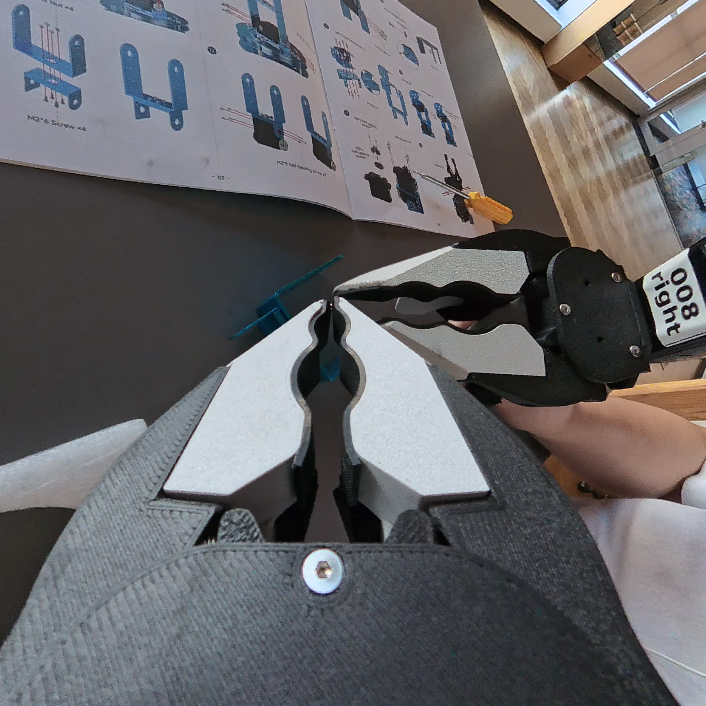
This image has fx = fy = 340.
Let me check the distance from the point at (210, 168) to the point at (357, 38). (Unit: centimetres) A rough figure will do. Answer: roughly 24 cm
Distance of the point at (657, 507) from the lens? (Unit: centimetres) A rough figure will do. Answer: Roughly 29 cm.
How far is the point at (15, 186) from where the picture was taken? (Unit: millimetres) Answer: About 133 mm.
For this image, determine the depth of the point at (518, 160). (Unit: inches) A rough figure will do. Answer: 19 in.
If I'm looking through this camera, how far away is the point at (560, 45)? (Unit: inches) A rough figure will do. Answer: Approximately 175 in.
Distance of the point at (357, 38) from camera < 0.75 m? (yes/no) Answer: Yes
